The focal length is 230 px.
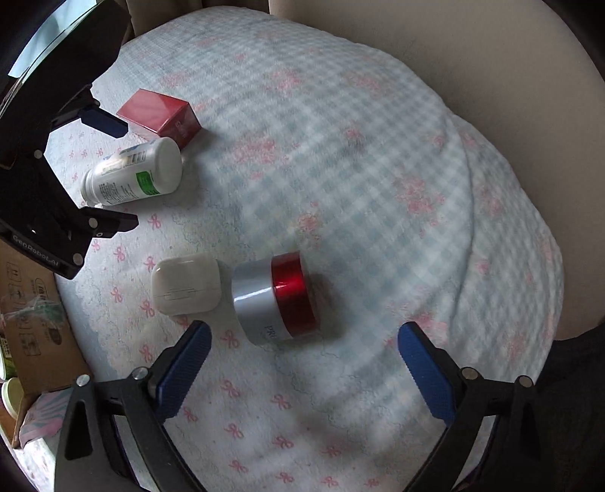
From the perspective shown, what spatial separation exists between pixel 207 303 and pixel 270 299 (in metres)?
0.06

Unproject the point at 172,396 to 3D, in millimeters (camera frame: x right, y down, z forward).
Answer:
(-48, 51, 65)

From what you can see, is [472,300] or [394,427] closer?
[394,427]

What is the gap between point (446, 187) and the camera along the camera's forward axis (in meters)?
0.18

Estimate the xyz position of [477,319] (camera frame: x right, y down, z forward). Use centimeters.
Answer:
(15.1, 5.3, 15.4)

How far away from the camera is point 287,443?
0.14 meters

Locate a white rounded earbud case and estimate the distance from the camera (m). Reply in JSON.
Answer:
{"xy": [185, 285], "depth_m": 0.147}

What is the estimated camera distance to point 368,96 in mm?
201

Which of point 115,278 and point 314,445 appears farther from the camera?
point 115,278

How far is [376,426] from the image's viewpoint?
0.14m

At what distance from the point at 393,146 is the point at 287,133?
0.10m

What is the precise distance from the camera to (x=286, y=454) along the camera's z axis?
13.2 centimetres

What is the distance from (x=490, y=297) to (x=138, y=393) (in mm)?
251

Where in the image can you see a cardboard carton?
(34, 340)

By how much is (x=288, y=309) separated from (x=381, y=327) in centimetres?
7.6

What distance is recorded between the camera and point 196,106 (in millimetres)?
192

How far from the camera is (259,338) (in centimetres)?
12.3

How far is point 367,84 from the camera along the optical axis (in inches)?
8.11

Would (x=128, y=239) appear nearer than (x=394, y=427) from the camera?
No
